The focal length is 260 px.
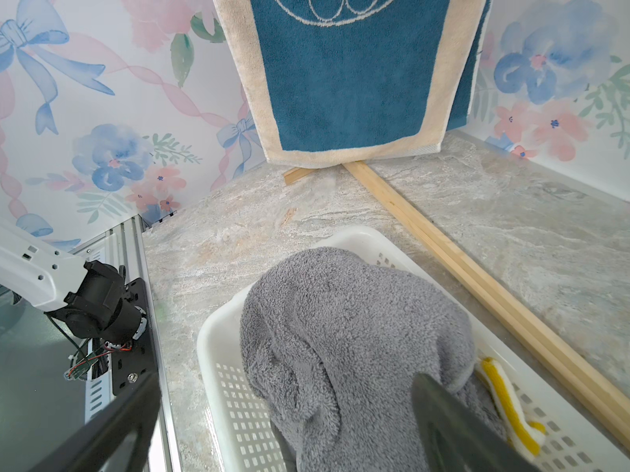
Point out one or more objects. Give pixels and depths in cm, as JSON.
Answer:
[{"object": "yellow-and-white striped towel", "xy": [508, 404], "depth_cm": 22.5}, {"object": "grey towel", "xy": [336, 327], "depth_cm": 21.6}]

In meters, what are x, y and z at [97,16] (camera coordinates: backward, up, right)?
(-0.407, 0.343, -0.363)

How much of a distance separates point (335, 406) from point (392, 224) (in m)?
0.336

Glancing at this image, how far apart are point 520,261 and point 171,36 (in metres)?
0.694

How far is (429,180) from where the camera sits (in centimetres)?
54.3

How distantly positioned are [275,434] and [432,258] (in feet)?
1.052

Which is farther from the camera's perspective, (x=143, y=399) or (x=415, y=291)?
(x=415, y=291)

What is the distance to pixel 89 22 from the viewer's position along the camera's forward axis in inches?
15.98

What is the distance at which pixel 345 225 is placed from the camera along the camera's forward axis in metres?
0.507

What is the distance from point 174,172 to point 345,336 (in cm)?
60.3

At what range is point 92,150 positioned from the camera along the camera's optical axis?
0.510 metres

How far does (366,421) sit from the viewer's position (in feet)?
0.622

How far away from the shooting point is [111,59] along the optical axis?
44.7 centimetres

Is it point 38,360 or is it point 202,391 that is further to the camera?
point 38,360

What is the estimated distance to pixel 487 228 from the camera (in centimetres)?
45.9

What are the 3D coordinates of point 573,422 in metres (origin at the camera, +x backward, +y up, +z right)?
(-0.202, -0.120, 0.177)

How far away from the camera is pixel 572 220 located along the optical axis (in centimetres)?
44.6

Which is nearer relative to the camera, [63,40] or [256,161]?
[63,40]
